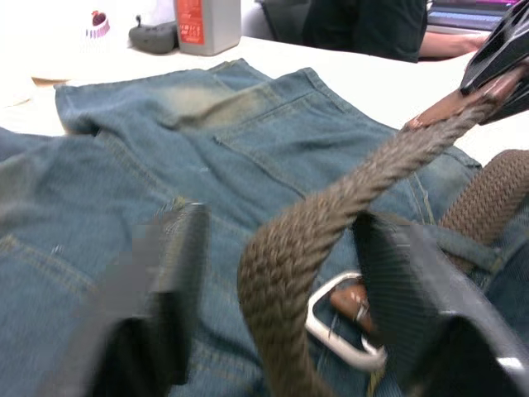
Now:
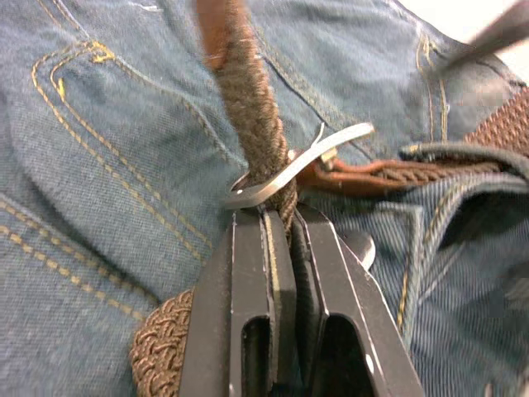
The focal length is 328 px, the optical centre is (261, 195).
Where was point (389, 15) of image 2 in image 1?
[368, 132]
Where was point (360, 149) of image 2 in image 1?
hidden
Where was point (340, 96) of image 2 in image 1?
hidden
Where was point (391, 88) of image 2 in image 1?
hidden
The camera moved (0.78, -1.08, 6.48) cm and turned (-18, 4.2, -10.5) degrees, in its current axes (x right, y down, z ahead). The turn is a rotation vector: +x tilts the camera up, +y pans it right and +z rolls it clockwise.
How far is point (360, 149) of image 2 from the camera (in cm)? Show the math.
Same point in image 1: hidden, so can't triangulate
Depth by eye ≈ 15.2 cm
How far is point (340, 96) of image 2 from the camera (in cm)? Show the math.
Same point in image 1: hidden, so can't triangulate
Depth by eye ≈ 17.5 cm
